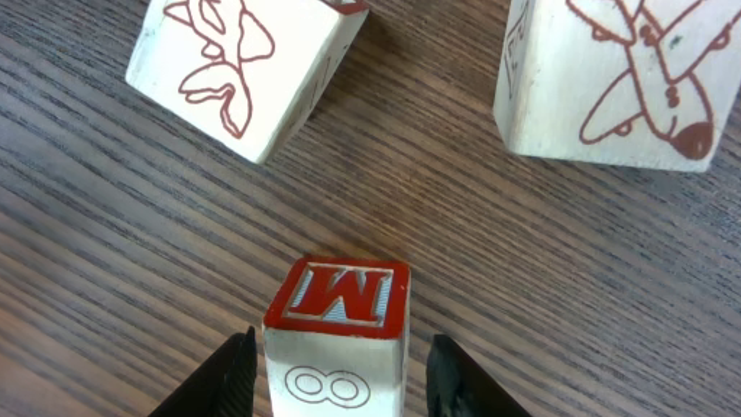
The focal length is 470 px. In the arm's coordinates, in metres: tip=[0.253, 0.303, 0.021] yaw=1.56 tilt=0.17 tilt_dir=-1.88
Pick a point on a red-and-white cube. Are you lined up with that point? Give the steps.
Red-and-white cube: at (337, 316)
Where the gripper would land: (342, 349)
Offset right in the picture ~ -0.002 m
Offset up in the picture ~ 0.004 m
Picture right, in the arm's axes = (cos(yaw), sin(yaw)) = (cos(1.56), sin(1.56)) = (0.011, 1.000)
Picture up, in the arm's axes = (-sin(yaw), cos(yaw)) = (-1.000, 0.011)
Move = offset right * picture right + offset up * picture up = -0.002 * (0.011, 1.000) + 0.004 * (-1.000, 0.011) = (-0.004, -0.002) m
New position = tip + move = (0.253, 0.303) + (-0.004, -0.002) = (0.249, 0.301) m
Length of the move = sqrt((-0.004)**2 + (-0.002)**2) = 0.004 m
Lined up (within 0.02 m)? 0.004 < 0.02, so yes
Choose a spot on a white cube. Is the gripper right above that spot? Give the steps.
White cube: at (251, 26)
Where the gripper would land: (342, 349)
Offset right in the picture ~ -0.015 m
Offset up in the picture ~ 0.064 m
Picture right, in the arm's axes = (cos(yaw), sin(yaw)) = (cos(1.56), sin(1.56)) = (0.011, 1.000)
Picture up, in the arm's axes = (-sin(yaw), cos(yaw)) = (-1.000, 0.011)
Move = offset right * picture right + offset up * picture up = -0.015 * (0.011, 1.000) + 0.064 * (-1.000, 0.011) = (-0.064, -0.014) m
New position = tip + move = (0.253, 0.303) + (-0.064, -0.014) = (0.189, 0.289) m
Length of the move = sqrt((-0.064)**2 + (-0.014)**2) = 0.066 m
Lined up (within 0.02 m)? 0.066 >= 0.02, so no
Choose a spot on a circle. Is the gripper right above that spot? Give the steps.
Circle: at (343, 388)
Where the gripper would land: (342, 349)
Offset right in the picture ~ 0.000 m
Offset up in the picture ~ -0.010 m
Picture right, in the arm's axes = (cos(yaw), sin(yaw)) = (cos(1.56), sin(1.56)) = (0.011, 1.000)
Picture up, in the arm's axes = (-sin(yaw), cos(yaw)) = (-1.000, 0.011)
Move = offset right * picture right + offset up * picture up = 0.000 * (0.011, 1.000) + (-0.010) * (-1.000, 0.011) = (0.010, 0.000) m
New position = tip + move = (0.253, 0.303) + (0.010, 0.000) = (0.263, 0.303) m
Length of the move = sqrt(0.010**2 + 0.000**2) = 0.010 m
Lined up (within 0.02 m)? 0.010 < 0.02, so yes
